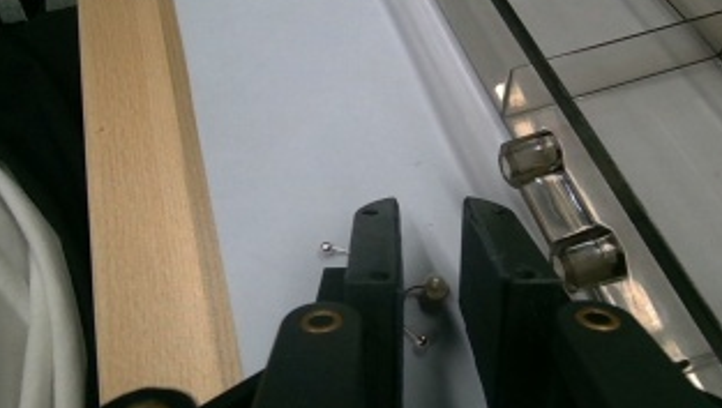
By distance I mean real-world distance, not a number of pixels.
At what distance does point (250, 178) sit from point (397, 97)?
46 mm

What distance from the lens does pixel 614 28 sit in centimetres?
14.6

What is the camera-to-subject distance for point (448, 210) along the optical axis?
12.0 cm

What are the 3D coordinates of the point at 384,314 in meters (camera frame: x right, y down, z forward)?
(0.003, 0.015, 0.066)

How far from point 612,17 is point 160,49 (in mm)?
152

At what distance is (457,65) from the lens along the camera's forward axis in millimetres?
143

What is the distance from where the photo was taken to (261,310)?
0.364ft

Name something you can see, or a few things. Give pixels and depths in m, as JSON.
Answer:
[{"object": "small earring", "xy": [430, 293], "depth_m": 0.107}]

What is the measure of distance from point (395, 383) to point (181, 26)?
0.138m

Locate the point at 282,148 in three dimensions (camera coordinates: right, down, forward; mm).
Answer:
(-20, -14, 133)

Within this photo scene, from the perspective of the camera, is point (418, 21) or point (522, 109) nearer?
point (522, 109)

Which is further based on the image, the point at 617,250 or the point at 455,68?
the point at 455,68

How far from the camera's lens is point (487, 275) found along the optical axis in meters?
0.072

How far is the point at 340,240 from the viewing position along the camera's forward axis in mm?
118

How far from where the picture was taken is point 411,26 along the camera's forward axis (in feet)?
0.500

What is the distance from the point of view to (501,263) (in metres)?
0.069

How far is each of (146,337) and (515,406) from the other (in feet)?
0.319
